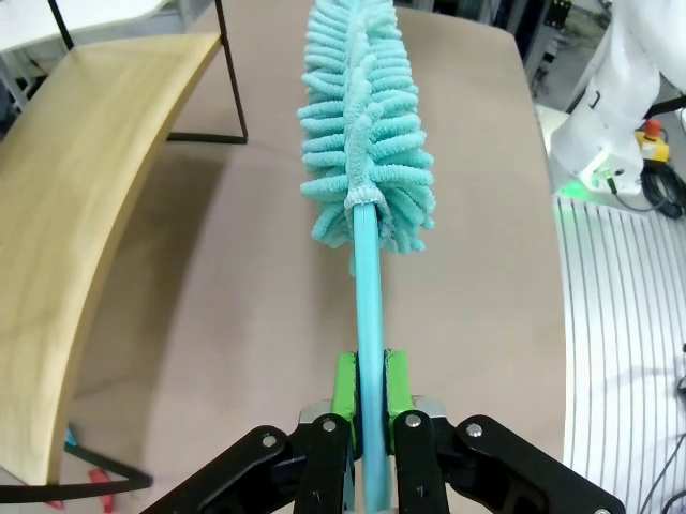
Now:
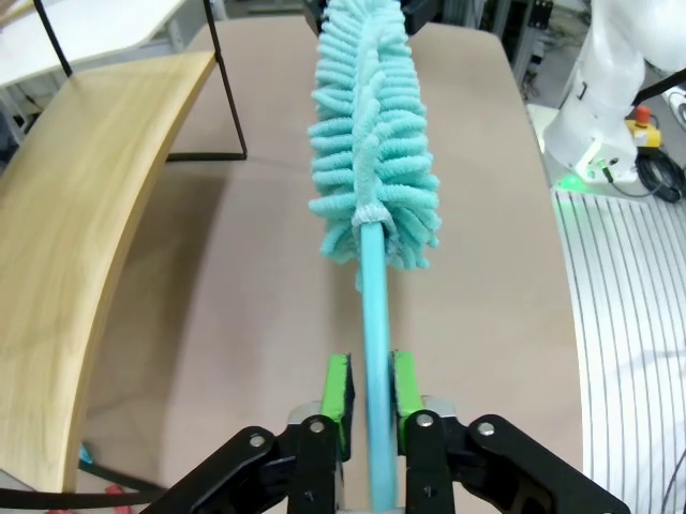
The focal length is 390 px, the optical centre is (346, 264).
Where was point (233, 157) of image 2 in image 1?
[233, 141]
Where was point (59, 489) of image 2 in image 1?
[44, 481]
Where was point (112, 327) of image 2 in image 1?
[101, 308]
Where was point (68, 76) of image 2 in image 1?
[68, 49]
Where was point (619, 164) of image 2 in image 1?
[624, 175]
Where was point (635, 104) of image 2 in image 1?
[646, 117]
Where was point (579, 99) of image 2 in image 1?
[591, 107]
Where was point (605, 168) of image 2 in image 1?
[609, 178]
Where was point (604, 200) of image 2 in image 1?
[605, 211]
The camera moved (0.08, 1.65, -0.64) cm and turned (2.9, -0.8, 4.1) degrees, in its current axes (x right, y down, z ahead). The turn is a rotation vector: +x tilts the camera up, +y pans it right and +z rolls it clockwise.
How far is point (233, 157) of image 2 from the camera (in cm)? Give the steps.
In image 1: (233, 141)
Lens distortion: too large to triangulate
Depth by eye: about 47.3 cm
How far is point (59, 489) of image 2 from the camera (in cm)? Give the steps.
In image 1: (44, 481)
Lens distortion: too large to triangulate
Depth by eye: about 15.3 cm
